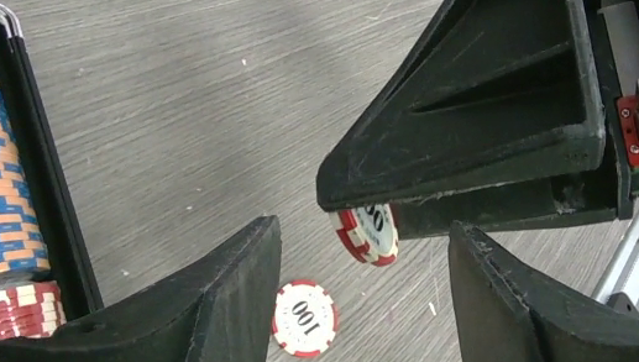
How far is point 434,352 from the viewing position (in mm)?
327

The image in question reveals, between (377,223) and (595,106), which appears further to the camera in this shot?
(377,223)

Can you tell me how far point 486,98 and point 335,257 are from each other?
7.63 inches

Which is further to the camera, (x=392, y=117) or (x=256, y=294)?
(x=392, y=117)

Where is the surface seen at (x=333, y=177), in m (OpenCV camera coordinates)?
(0.004, -0.001, 0.154)

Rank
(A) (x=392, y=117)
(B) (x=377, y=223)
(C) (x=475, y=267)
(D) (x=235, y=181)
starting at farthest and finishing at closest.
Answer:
(D) (x=235, y=181) → (B) (x=377, y=223) → (A) (x=392, y=117) → (C) (x=475, y=267)

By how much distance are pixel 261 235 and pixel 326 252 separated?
188 millimetres

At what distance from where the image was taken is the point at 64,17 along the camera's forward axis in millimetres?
282

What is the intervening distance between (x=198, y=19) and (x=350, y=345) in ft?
0.691

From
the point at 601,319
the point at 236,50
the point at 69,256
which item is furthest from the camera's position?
the point at 236,50

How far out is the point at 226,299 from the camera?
97 mm

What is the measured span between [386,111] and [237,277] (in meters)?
0.069

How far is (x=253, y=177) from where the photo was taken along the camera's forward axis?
0.306 m

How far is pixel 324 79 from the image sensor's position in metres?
0.363

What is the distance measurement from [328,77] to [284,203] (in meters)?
0.103

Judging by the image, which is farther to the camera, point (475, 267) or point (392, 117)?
point (392, 117)

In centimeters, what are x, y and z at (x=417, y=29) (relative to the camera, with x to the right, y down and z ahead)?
(8.3, -12.9, 44.4)

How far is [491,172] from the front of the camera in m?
0.129

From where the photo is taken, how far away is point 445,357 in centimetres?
33.0

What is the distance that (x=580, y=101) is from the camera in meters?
0.119

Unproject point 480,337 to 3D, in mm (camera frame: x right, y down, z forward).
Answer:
(32, 31, 103)

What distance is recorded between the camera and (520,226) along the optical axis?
175 millimetres

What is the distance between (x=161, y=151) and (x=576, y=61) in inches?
8.60
